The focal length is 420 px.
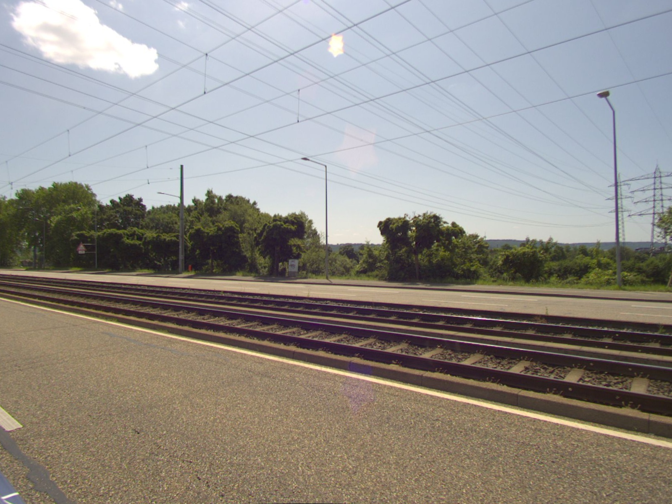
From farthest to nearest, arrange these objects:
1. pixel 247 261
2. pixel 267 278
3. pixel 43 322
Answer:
pixel 247 261
pixel 267 278
pixel 43 322

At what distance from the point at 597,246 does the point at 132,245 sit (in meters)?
47.9

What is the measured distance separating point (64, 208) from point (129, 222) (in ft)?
56.2

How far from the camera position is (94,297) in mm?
16264

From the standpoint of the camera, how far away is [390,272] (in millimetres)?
27903

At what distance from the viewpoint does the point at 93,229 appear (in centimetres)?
6717

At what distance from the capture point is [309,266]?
4070cm

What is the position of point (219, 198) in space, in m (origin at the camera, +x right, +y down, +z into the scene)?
(-18.91, -8.40, 67.01)

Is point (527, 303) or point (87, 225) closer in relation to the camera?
point (527, 303)

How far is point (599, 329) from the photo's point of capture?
858cm

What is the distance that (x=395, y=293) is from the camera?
19.9m

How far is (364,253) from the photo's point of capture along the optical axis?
35.4m

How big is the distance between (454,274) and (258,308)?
1709 cm

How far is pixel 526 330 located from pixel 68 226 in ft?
251

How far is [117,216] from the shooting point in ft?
224

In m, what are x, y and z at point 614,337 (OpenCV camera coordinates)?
(5.26, 1.58, 8.33)

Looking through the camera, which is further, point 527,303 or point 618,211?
point 618,211

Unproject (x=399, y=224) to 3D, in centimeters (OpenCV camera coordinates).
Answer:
(396, -171, 2681)

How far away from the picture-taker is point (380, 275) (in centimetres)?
2873

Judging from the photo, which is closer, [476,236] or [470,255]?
[470,255]

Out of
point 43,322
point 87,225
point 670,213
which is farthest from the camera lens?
point 87,225

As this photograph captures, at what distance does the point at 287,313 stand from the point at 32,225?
3232 inches

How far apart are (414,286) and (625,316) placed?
13481mm
